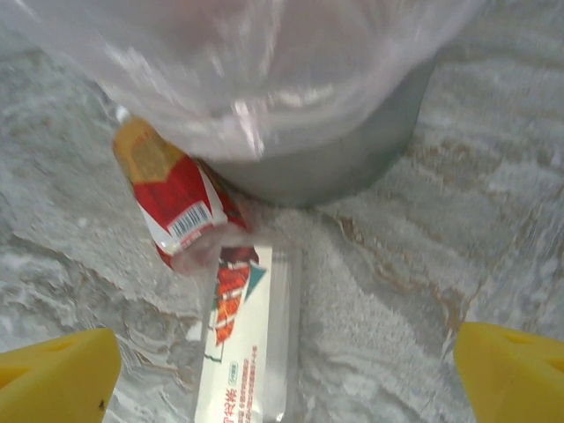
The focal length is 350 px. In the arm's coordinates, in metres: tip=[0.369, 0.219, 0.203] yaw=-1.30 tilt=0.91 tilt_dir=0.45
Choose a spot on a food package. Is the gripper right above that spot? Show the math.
Food package: pixel (242, 352)
Where the gripper would land: (343, 363)
Error right in the picture ~ -0.053 m
Error up in the picture ~ 0.006 m
Picture right, in the arm's axes = (cos(yaw), sin(yaw)) = (cos(-1.30), sin(-1.30)) = (0.267, -0.964)
Picture up, in the arm's axes = (-sin(yaw), cos(yaw)) = (0.964, 0.267)
Move = error right * picture right + error up * picture up = -0.053 * (0.267, -0.964) + 0.006 * (0.964, 0.267) = (-0.008, 0.053) m
New position = tip + move = (0.369, 0.219) + (-0.008, 0.053) = (0.361, 0.272) m
Length of the move = sqrt((-0.008)**2 + 0.053**2) = 0.054 m
Lined up (within 0.02 m)? 0.054 >= 0.02, so no
